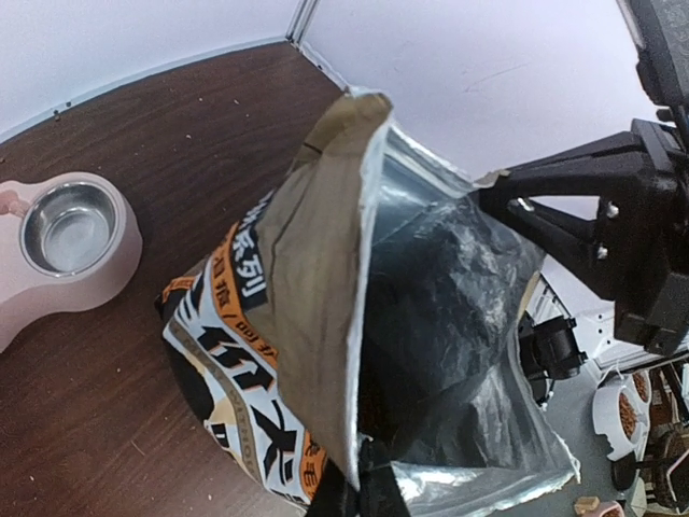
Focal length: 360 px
[request] Range to the spot at (354, 466)? (Unit: cm) Digits only.
[reply] 7.4
[request] Can you tell if the spot at (279, 236) is closer to the camera than the spot at (213, 151)?
[reply] Yes.
[request] Camera distance of the spot at (76, 483)? (Unit: cm) Digits only.
[reply] 24.5
[request] Would the spot at (279, 213) be farther from the viewpoint than the spot at (547, 59)?
[reply] No.
[request] distance camera the spot at (206, 242)
(Unit: cm) Digits only.
[reply] 41.6
[request] I need the actual distance from the spot at (354, 466) to the spot at (279, 213), not the on-screen one. (Unit: cm) Digits only.
[reply] 8.3
[request] Based on this photo, what's the distance between the spot at (206, 242) and the spot at (76, 483)? (Unit: cm) Digits only.
[reply] 31.4
